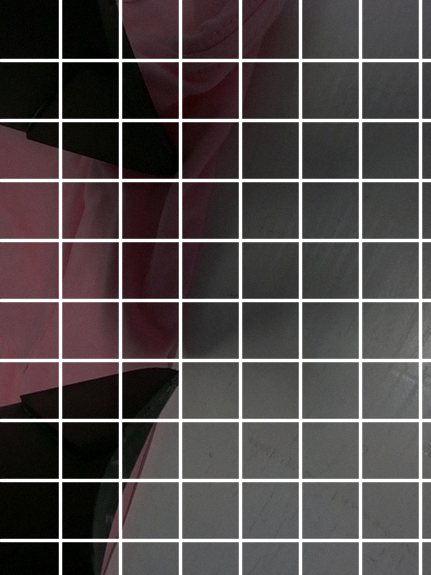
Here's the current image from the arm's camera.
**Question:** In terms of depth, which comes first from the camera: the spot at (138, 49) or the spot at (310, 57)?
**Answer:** the spot at (310, 57)

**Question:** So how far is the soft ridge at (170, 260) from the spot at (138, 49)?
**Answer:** 8.3 centimeters

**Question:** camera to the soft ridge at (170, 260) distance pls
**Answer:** 15.1 centimeters

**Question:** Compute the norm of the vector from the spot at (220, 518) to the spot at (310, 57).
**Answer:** 19.2 centimeters

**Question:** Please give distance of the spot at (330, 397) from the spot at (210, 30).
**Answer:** 13.4 centimeters

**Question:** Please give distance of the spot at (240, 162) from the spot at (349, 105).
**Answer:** 4.1 centimeters

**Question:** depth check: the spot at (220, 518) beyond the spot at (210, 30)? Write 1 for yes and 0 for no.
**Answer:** 1

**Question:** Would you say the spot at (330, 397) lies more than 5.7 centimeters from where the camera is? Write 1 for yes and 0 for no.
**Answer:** 1

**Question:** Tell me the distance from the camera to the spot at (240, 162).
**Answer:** 13.0 centimeters

